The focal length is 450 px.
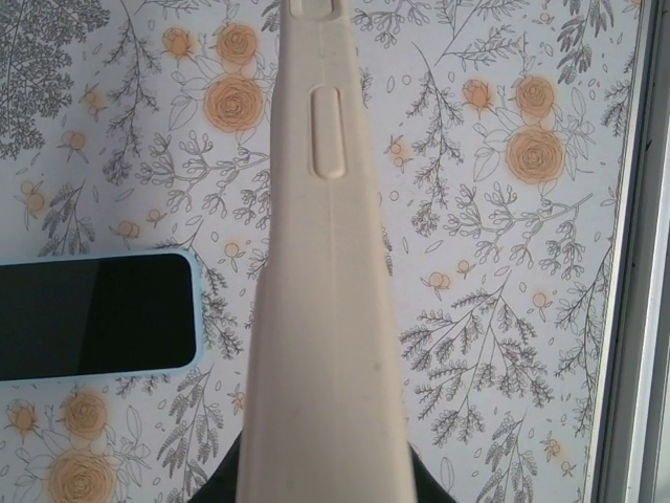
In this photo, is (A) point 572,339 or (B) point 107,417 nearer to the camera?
(B) point 107,417

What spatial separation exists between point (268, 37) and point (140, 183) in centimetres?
12.9

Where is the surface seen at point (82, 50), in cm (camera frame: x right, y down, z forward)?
(-16.7, -13.2, 28.8)

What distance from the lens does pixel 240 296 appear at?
288 mm

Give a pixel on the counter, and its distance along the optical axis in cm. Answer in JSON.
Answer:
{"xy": [514, 314], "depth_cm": 30.2}

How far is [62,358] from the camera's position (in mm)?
264

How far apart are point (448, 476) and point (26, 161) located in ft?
1.110

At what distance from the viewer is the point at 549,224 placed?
1.008 ft

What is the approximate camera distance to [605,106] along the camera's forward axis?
31.6 cm

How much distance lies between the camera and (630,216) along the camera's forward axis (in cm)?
31.3

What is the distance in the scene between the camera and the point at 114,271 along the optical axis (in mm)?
270

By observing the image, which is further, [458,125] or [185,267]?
[458,125]

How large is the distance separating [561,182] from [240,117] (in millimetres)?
218

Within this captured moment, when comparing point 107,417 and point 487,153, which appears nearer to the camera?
point 107,417

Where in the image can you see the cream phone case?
[328, 314]

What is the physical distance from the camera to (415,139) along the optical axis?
30.3 centimetres

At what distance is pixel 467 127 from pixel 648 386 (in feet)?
0.678

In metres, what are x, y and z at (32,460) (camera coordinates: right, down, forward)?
(-0.189, 0.130, 0.271)

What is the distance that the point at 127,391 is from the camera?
27.8 cm
